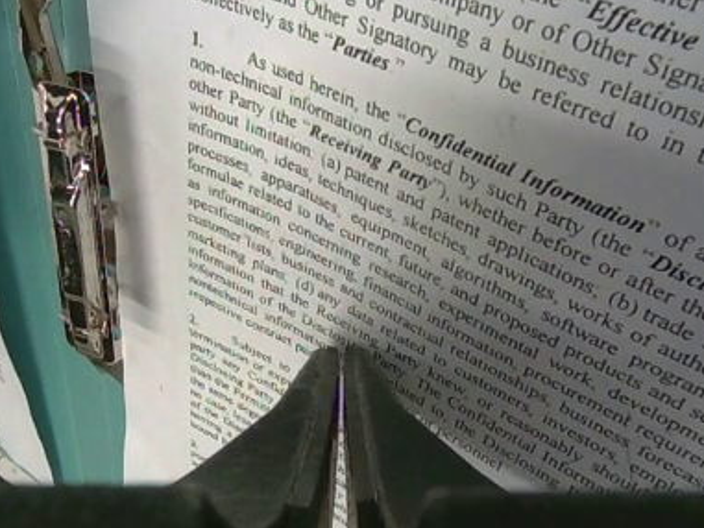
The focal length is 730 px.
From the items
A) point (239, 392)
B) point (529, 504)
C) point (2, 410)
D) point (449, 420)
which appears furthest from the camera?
point (2, 410)

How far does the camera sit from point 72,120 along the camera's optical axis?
151 millimetres

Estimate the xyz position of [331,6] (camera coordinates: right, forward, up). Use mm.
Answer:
(-3, 115, 41)

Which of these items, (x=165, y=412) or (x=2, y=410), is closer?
(x=165, y=412)

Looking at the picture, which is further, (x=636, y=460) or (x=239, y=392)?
(x=239, y=392)

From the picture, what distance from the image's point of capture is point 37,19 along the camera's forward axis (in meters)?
0.147

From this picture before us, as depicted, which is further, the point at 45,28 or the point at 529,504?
the point at 45,28

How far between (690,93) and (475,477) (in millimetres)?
55

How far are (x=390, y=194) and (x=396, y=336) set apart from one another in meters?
0.030

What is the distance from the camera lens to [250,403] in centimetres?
18.0

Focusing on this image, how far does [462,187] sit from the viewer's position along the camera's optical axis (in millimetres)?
117

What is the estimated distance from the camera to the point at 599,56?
0.095 m

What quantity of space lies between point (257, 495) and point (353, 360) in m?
0.065

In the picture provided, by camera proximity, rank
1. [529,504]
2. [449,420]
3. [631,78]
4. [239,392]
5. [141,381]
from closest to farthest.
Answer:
[529,504] < [631,78] < [449,420] < [239,392] < [141,381]

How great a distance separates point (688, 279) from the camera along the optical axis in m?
0.102

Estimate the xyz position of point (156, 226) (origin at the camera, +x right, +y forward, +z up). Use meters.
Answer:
(-0.045, 0.166, 0.009)

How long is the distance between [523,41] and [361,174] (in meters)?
0.038

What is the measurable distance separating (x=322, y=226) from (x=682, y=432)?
72 mm

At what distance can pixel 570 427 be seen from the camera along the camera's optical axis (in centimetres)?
12.7

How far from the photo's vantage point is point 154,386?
203 mm

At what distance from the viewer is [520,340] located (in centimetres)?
12.4

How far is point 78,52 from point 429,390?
4.03 inches

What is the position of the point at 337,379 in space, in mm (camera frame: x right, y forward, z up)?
(-3, 131, -21)
